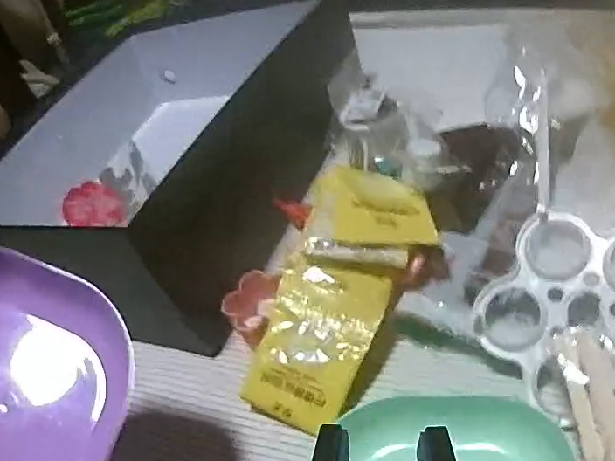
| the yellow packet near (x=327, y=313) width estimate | 5.7 centimeters |
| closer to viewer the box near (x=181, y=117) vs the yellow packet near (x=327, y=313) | the yellow packet |
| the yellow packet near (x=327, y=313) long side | 9.1 centimeters |
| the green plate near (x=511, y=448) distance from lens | 26.1 centimeters |
